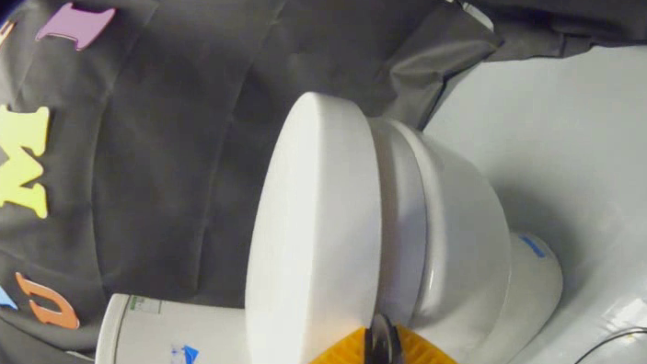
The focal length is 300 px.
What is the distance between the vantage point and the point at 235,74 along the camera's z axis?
0.81m

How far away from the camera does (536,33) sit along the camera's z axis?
537mm

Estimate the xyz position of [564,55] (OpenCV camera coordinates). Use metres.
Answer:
(0.558, -0.392, 0.478)

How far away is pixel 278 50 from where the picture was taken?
799mm

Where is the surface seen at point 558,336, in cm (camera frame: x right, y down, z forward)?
(39.7, 30.5, 32.0)

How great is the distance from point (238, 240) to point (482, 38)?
3.810 ft

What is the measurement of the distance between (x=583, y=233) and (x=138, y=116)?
3.758 ft

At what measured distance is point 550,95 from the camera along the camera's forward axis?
0.53 metres

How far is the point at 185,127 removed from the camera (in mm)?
822

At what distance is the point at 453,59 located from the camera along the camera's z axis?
32.81 inches

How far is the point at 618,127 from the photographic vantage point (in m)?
0.34

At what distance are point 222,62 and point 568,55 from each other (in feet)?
3.05

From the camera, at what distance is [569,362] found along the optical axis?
0.27 metres

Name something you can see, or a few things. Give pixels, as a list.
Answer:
- bowl [467, 245]
- toilet lid [311, 245]

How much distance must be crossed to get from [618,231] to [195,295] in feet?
4.36

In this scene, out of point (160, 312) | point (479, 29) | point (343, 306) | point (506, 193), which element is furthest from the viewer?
point (479, 29)

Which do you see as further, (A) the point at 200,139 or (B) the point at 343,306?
(A) the point at 200,139

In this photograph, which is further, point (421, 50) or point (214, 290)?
point (214, 290)
